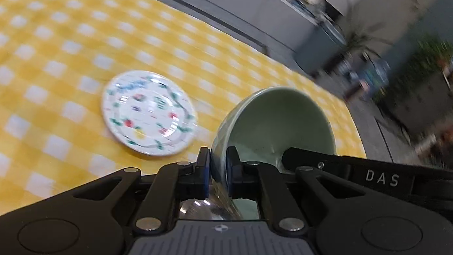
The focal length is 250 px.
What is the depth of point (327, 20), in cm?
186.4
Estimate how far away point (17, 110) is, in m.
0.233
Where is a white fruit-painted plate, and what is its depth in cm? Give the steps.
Pixel: (149, 117)
Opposite edges: (105, 88), (193, 139)
Size in pixels = √((193 − 105)² + (139 − 88)²) = 102 px
Real size ≈ 15.0 cm
Depth = focal length × real size / size in pixels = 250 × 15.0 / 102 = 36.8 cm
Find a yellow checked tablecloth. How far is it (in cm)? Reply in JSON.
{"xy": [40, 33], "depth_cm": 31.7}
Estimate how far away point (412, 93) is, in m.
2.245
